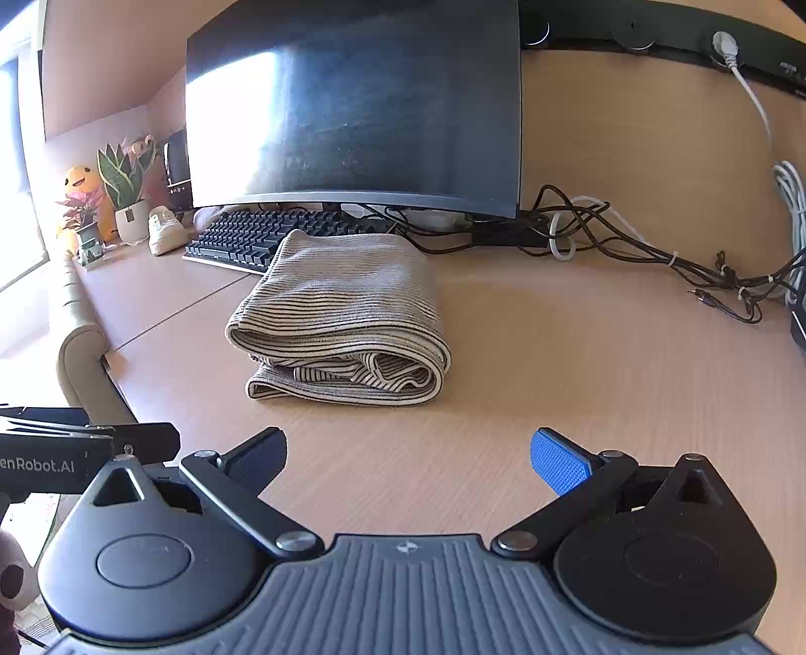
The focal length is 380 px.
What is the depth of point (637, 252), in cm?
42.7
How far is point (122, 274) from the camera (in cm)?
64.6
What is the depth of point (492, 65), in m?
0.275
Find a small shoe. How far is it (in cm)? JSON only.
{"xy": [166, 233], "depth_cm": 70.3}
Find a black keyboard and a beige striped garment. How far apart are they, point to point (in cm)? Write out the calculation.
Black keyboard: pixel (242, 240), depth ≈ 54.6 cm
Beige striped garment: pixel (340, 321), depth ≈ 25.7 cm
Gap across the image ≈ 26.9 cm
Depth gap = 54.6 − 25.7 = 28.9 cm
Distance = √(gap across the image² + depth gap²) = √(26.9² + 28.9²) = 39.5 cm
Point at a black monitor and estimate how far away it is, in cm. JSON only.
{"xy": [328, 101], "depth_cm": 40.2}
